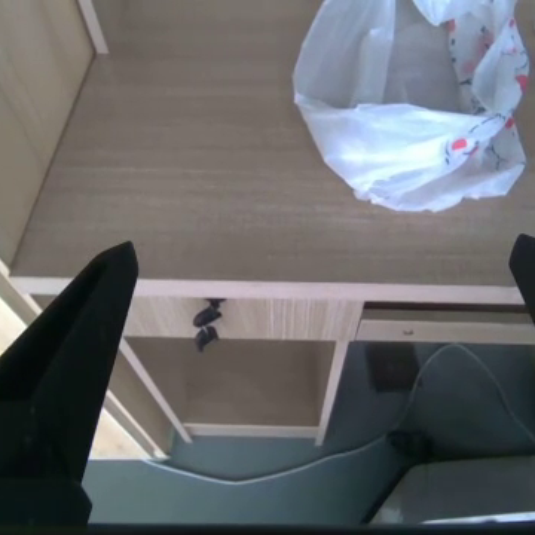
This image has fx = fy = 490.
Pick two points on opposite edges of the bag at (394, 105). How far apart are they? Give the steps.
Real size: about 20.9 cm
Edges: (297, 105), (516, 105)
Apparent size = 516 - 297 = 219 px
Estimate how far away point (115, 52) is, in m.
0.602
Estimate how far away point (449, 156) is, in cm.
42.0
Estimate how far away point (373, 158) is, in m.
0.432
